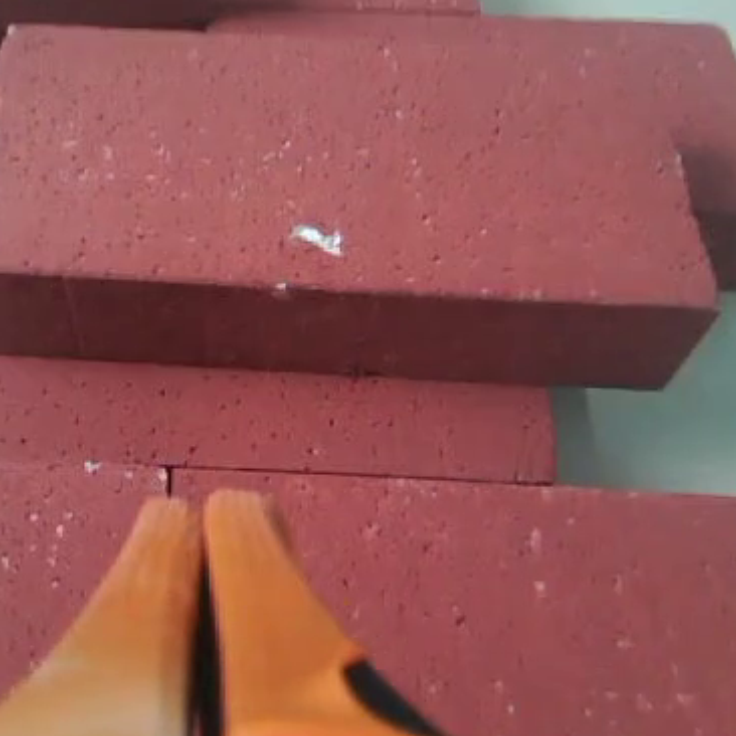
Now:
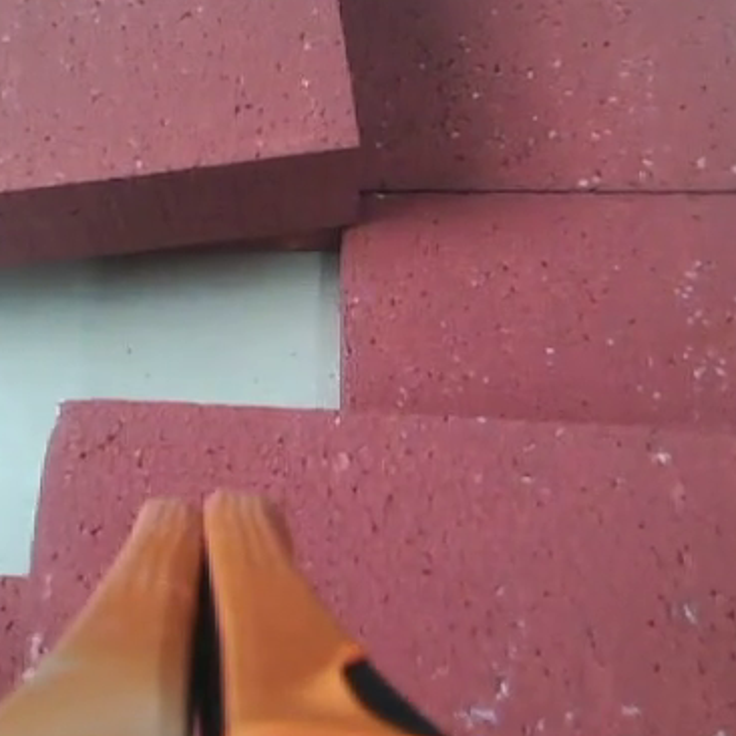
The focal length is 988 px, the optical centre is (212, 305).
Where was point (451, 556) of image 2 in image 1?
[259, 96]
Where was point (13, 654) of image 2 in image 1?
out of view
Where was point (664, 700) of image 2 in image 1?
[382, 155]
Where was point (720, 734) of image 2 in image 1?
[415, 169]
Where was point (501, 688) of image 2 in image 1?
[286, 152]
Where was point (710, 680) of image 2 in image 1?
[410, 147]
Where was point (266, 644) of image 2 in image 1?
on the gripper
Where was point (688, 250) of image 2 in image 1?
[425, 39]
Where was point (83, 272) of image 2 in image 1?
hidden
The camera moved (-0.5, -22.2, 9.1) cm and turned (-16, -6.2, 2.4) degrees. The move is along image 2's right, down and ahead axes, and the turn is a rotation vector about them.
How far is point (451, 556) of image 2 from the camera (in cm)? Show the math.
Match in image 1: (259, 96)
Lens distortion: small
Without the rotation = (259, 96) rotated by (16, 6.2, -2.4) degrees = (363, -228)
Parallax in y = -228 - 556 = -784 px
Pixels from centre = -228 - 305 = -533 px
Depth = (focal length * move down - pixels from centre * move ahead) / parallax = (988 * (-22.2) - (-533) * 9.1) / (-784) = (-21933.6 - (-4850.3)) / (-784) = -17083.3 / (-784) = 21.8 cm
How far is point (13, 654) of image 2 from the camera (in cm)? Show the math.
Match in image 1: out of view, so can't triangulate
Estimated depth ~ 26.9 cm
